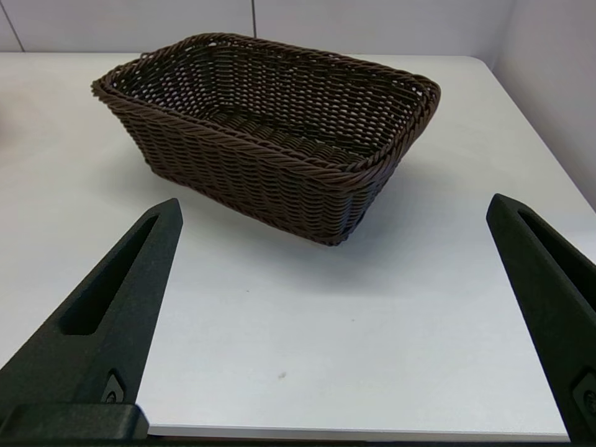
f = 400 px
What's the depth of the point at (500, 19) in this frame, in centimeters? ~63.0 cm
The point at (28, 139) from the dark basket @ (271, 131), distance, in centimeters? ~29.9 cm
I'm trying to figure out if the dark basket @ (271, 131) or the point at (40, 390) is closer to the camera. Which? The point at (40, 390)
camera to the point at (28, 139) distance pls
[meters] ~0.489 m
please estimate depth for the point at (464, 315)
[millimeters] ~293 mm
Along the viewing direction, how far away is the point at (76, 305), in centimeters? ~8.1 cm
